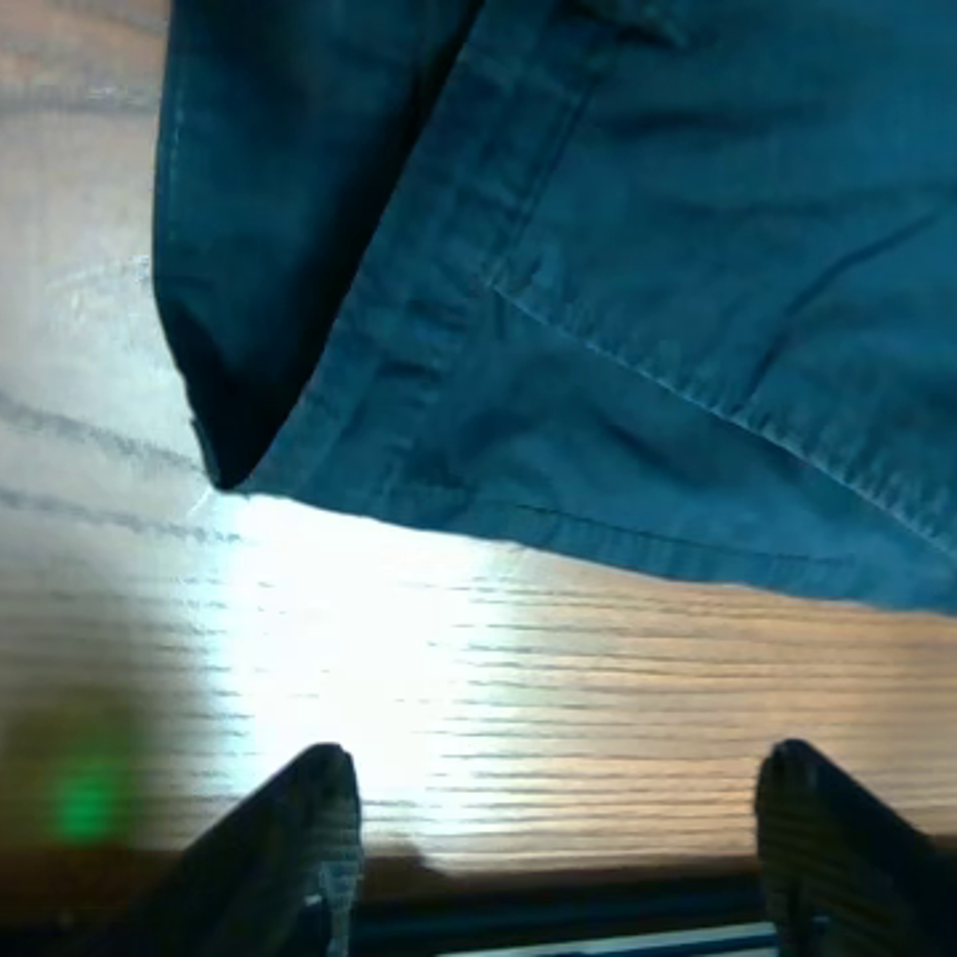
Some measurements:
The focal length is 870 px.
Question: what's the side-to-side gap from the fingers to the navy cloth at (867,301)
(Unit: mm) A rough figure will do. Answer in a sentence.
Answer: The side-to-side move that centers the gripper on the navy cloth is 68 mm right.

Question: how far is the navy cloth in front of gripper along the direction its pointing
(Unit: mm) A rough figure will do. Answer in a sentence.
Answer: Depth-wise, along the approach, the navy cloth lies in front of the fingers by 116 mm.

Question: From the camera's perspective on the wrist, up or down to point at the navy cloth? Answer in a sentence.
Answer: To be aimed dead at the navy cloth, I should move in my camera view up.

